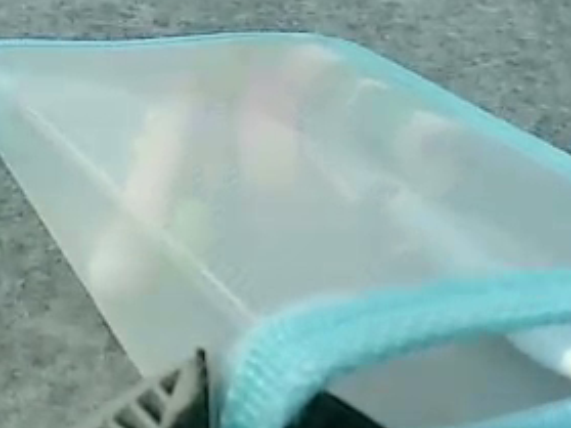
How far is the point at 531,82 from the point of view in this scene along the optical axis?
0.317m

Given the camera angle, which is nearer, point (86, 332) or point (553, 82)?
point (86, 332)

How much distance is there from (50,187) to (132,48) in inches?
2.50

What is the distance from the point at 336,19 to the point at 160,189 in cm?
12.6

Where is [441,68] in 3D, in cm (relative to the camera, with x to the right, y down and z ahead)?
(5.4, -5.1, 32.1)

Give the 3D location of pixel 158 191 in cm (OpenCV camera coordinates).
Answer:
(-3.3, -0.6, 23.9)

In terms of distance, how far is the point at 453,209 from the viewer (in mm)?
239

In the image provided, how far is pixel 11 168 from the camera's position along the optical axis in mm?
272

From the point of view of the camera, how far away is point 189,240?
0.226 meters

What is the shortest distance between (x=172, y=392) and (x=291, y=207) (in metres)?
0.123

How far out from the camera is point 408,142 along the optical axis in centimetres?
26.2

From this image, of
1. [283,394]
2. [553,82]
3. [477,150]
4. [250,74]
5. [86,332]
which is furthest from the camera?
[553,82]

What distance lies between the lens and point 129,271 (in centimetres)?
23.1

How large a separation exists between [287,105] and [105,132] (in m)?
0.054

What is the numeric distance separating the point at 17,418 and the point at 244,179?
0.082 metres

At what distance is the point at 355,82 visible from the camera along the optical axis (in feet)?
0.936

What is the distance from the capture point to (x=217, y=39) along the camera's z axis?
31.2 centimetres

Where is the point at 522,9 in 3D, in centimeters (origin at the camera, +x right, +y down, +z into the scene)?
(9.0, -7.7, 34.7)

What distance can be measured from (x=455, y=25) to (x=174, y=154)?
13.7 cm

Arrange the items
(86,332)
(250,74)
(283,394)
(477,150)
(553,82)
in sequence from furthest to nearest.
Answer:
(553,82) → (250,74) → (477,150) → (86,332) → (283,394)

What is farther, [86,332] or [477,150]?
[477,150]

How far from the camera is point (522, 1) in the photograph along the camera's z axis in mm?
350

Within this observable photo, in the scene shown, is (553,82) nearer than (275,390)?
No
